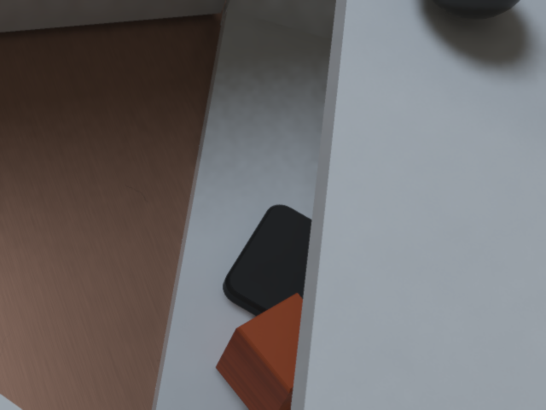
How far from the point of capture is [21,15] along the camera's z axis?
2.605 feet

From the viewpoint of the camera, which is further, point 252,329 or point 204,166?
point 204,166

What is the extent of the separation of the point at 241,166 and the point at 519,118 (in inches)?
12.83

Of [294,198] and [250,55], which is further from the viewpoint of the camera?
[250,55]

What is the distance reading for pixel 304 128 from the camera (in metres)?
0.809

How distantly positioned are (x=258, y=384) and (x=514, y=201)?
25.7 centimetres

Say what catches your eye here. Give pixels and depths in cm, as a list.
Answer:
- block (264, 357): 66.3 cm

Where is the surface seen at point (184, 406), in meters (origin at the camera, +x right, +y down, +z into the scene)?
(-0.042, 0.095, 0.682)

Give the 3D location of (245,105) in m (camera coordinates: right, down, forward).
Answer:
(-0.015, -0.056, 0.805)

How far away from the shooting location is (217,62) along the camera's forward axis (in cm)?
81.8

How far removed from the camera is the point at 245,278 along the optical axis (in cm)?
72.5

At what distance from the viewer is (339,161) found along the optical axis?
1.422ft

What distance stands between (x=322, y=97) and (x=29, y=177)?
179mm

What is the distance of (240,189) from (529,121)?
31.8cm

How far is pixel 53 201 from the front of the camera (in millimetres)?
746

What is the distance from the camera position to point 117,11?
821 millimetres

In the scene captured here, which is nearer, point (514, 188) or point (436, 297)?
point (436, 297)

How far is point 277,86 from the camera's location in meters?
0.821
